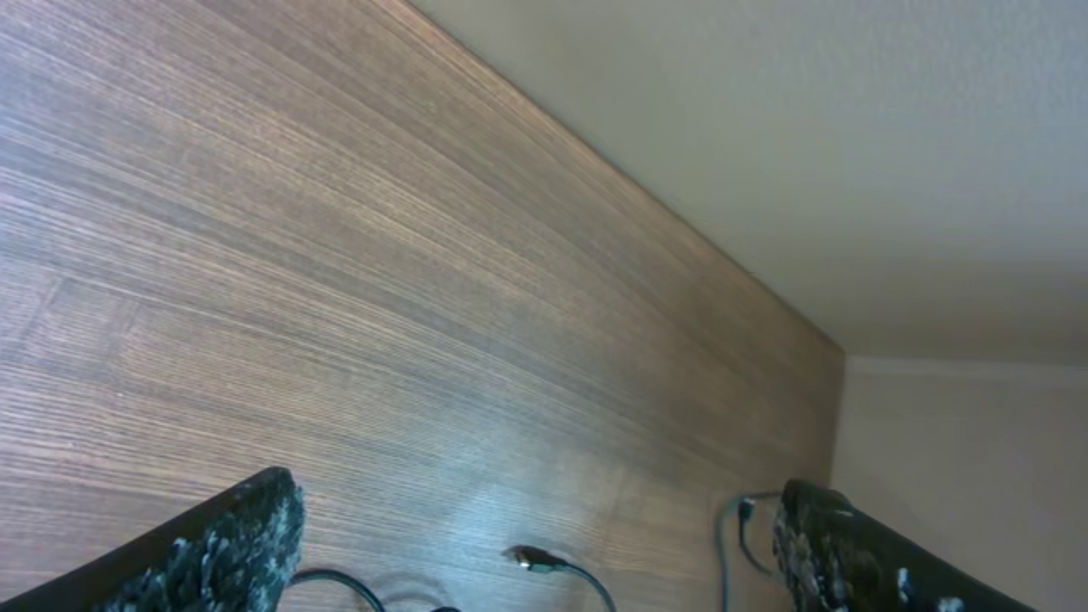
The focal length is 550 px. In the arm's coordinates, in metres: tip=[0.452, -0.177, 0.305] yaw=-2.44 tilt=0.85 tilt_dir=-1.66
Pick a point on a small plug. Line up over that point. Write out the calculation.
Small plug: at (534, 560)
Going straight down, the gripper lands at: (219, 396)
Gap right in the picture: about 0.247 m
Gap up in the picture: about -0.147 m
Picture right, in the arm's axes = (cos(yaw), sin(yaw)) = (cos(-2.44), sin(-2.44)) = (-0.764, -0.645)
Picture up, in the arm's axes = (-sin(yaw), cos(yaw)) = (0.645, -0.764)
Move = gap right * picture right + gap up * picture up = 0.247 * (-0.764, -0.645) + (-0.147) * (0.645, -0.764) = (-0.284, -0.047) m
Goal = tip + move = (0.452, -0.177) + (-0.284, -0.047) = (0.168, -0.224) m
Distance to move = sqrt((-0.284)^2 + (-0.047)^2) = 0.288 m
Lined up already (within 0.02 m)? 0.288 >= 0.02, so no
